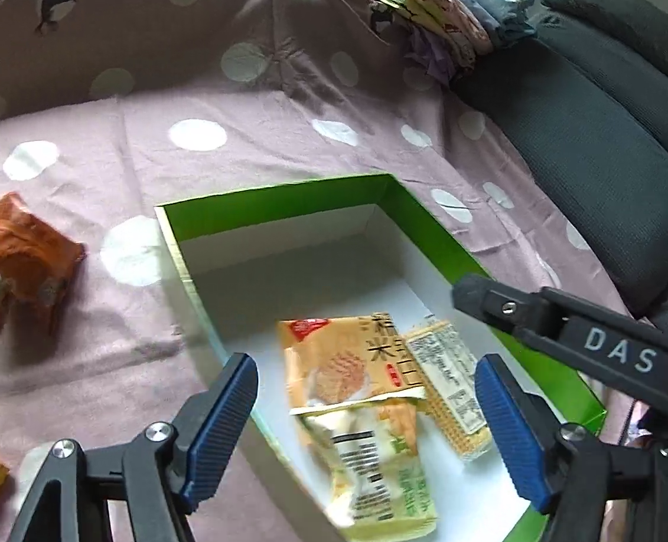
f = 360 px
### Which is nearer to the camera, would you say: the grey sofa located at <634, 115> or the cracker packet located at <445, 382>?
cracker packet

### Which is at less depth: pixel <631, 269> or the pale yellow-green packet located at <381, 481>?
pale yellow-green packet located at <381, 481>

### Depth of the orange-yellow rice-crisp packet located at <345, 358> from the viewer in centimetres? Leave out the unit.
21.9

### I'm trying to figure out if pixel <328, 390> or the green box located at <428, 229> is closer to the camera. Which?
pixel <328, 390>

### quick q: pixel <618, 161> farther from cam than pixel <102, 257>?
yes

### How far is it from the pale yellow-green packet located at <381, 481> over to the cracker packet located at <445, 382> in centimetres? Leave out the unit.
10.0

### how far away is pixel <117, 329> from the camera in this shot
Report lengths in centimetres. Leave out the unit.
20.6

